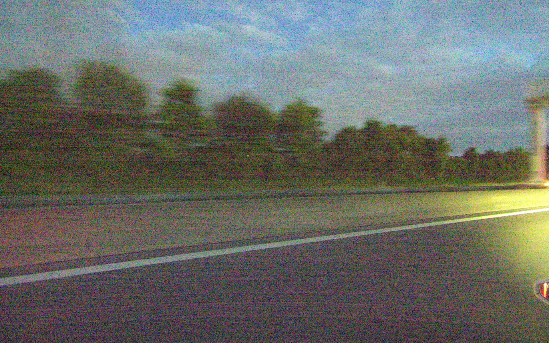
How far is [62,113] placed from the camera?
24.5m

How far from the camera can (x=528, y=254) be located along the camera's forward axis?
5236mm

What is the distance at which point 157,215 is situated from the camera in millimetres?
5254

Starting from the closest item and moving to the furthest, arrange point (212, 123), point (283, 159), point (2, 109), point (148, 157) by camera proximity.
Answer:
point (2, 109)
point (148, 157)
point (212, 123)
point (283, 159)

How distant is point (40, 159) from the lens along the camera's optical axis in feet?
77.4

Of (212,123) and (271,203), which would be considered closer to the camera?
(271,203)

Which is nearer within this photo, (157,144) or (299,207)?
(299,207)

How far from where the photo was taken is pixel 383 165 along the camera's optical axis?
44.0m

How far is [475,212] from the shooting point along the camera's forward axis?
10.6 metres

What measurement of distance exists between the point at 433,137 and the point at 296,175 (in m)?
32.0

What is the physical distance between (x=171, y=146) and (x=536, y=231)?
90.9 feet

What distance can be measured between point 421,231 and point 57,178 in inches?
1092

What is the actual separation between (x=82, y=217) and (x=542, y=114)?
25301mm

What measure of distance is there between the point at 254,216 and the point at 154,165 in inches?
947

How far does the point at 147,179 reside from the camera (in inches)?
1070

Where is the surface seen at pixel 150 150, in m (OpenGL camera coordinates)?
(-12.28, 2.18, -27.47)

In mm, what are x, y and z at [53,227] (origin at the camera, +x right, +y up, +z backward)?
(-3502, -809, -4425)

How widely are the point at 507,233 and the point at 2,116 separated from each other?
2972cm

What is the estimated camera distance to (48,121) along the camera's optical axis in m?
23.7

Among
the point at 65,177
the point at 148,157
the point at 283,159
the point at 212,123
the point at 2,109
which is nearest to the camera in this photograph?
the point at 2,109

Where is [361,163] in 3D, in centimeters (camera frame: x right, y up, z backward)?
(1257, 145, -4156)

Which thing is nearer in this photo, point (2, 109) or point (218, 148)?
point (2, 109)

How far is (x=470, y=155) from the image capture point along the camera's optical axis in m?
58.1
